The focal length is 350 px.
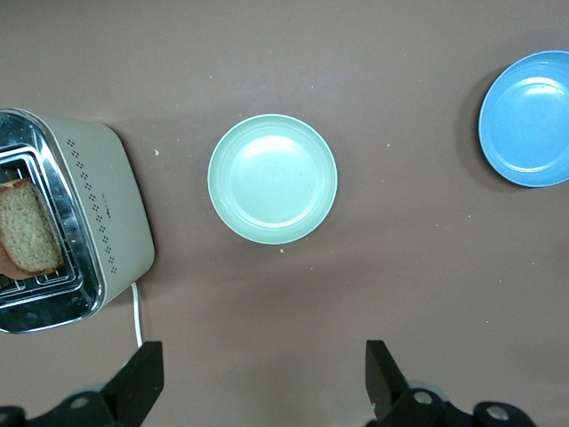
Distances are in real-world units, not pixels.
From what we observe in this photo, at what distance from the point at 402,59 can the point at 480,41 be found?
11.9 centimetres

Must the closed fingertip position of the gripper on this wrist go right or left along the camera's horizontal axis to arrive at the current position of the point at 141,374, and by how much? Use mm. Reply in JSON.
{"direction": "left", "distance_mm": 44}

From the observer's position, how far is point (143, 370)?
13.0 centimetres

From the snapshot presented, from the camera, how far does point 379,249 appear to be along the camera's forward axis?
570mm

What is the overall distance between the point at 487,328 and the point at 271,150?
48.1 cm

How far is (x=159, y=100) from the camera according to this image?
1.730 feet

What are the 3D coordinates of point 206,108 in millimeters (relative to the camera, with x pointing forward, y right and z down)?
(529, -124, -168)

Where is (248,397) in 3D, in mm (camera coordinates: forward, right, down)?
(617, -70, 324)

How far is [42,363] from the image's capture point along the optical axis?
602mm

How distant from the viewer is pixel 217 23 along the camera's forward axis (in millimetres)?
508

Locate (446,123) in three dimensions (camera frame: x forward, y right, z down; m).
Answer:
(0.534, 0.248, -0.147)

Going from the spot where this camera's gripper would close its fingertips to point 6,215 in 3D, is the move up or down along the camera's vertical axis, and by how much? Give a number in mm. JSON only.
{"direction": "up", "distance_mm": 64}

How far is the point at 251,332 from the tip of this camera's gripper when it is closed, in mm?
454

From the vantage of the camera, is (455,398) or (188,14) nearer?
(188,14)

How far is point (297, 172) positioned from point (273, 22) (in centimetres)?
22.3

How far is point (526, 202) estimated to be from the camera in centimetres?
55.5

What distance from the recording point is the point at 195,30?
51.0 centimetres

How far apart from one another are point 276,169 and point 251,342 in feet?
0.987

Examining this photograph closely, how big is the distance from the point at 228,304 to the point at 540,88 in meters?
0.596

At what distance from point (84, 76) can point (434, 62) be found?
0.532 meters

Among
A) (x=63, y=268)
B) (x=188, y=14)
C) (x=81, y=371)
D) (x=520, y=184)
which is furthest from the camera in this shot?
(x=81, y=371)

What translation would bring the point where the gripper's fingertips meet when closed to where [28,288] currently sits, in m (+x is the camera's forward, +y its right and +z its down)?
(0.226, -0.285, 0.019)

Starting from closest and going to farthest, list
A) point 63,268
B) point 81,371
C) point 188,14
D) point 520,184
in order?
point 63,268
point 188,14
point 520,184
point 81,371

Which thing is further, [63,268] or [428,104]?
[428,104]

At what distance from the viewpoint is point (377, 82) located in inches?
20.60

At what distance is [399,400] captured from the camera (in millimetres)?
106

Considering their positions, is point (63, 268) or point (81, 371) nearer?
point (63, 268)
